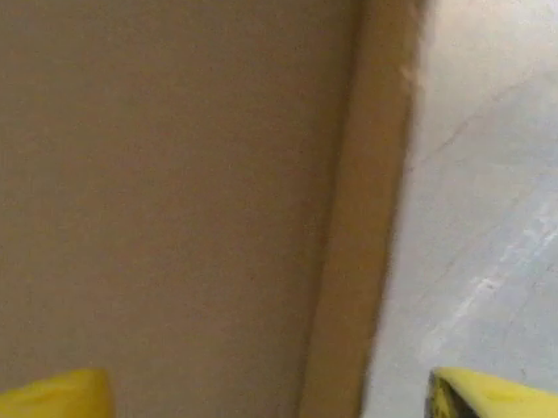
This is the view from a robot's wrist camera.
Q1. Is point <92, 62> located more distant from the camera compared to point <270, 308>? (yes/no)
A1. No.

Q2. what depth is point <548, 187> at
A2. ~0.135 m.

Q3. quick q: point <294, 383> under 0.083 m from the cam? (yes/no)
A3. No.

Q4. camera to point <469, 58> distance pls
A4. ~0.124 m.

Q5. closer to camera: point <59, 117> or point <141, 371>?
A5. Point <59, 117>.

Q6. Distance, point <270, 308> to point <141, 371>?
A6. ~0.055 m.

